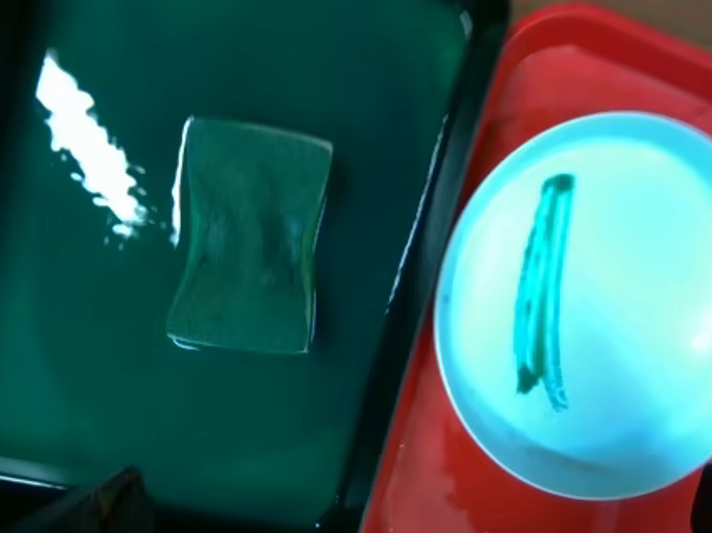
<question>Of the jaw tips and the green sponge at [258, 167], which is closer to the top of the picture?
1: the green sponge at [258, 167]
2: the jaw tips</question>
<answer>1: the green sponge at [258, 167]</answer>
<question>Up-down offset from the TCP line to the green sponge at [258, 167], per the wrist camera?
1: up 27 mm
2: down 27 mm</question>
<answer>1: up 27 mm</answer>
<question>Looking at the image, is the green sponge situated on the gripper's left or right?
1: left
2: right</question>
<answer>1: left</answer>
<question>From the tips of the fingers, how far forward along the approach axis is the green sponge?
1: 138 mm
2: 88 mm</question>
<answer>1: 138 mm</answer>
